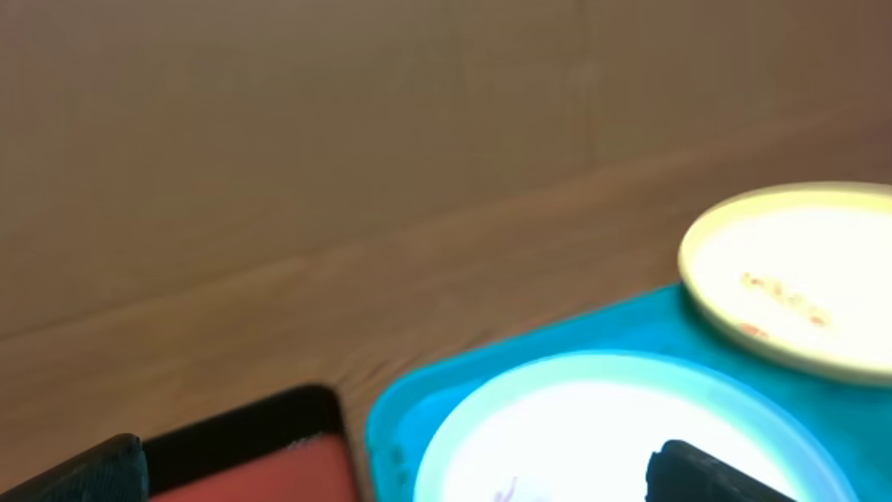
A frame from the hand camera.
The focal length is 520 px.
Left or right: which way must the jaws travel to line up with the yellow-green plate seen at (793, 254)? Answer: Right
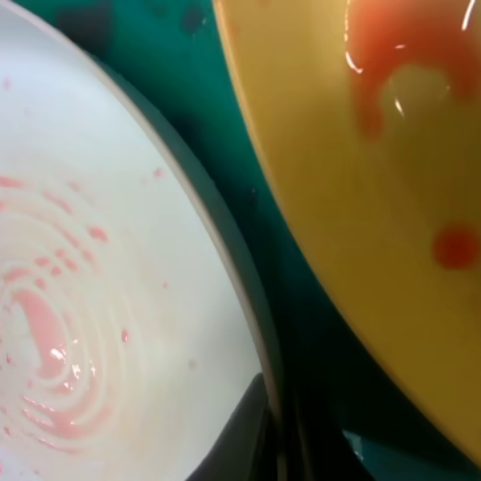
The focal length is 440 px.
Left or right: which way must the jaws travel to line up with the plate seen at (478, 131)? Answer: Right
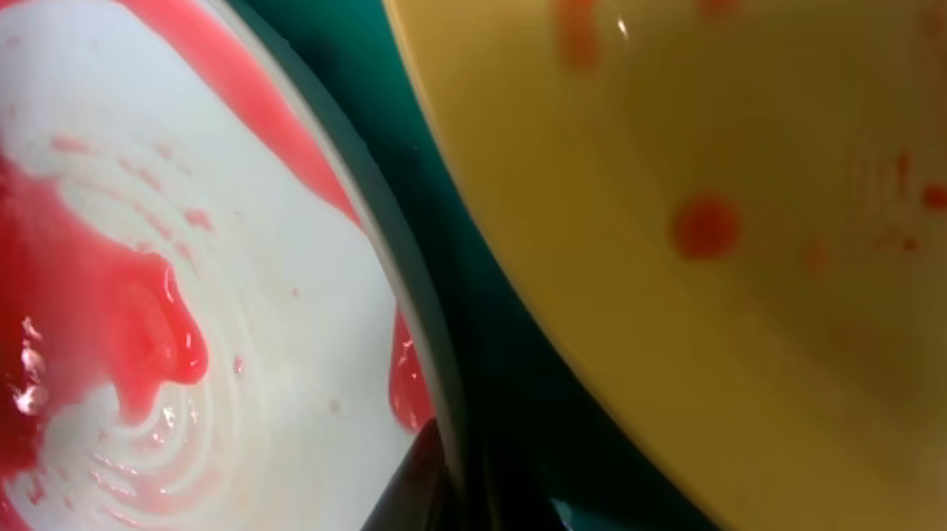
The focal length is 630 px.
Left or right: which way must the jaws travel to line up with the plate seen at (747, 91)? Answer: Right
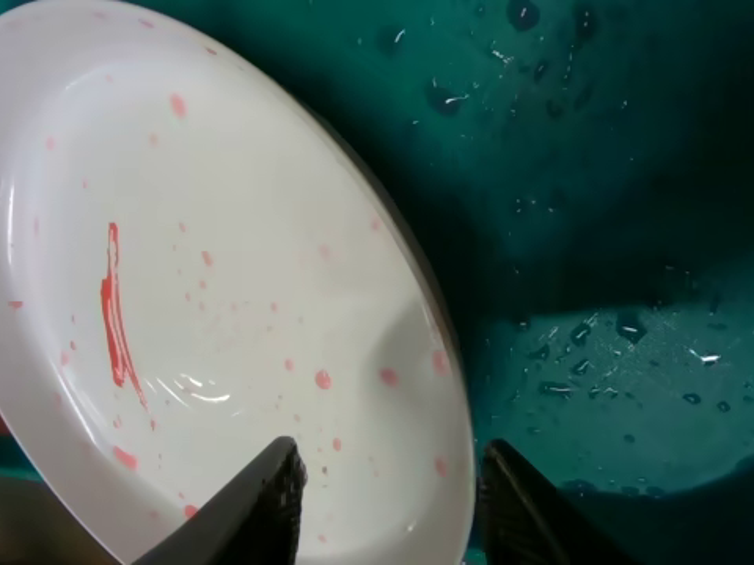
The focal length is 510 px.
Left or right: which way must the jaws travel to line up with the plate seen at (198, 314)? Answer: Left
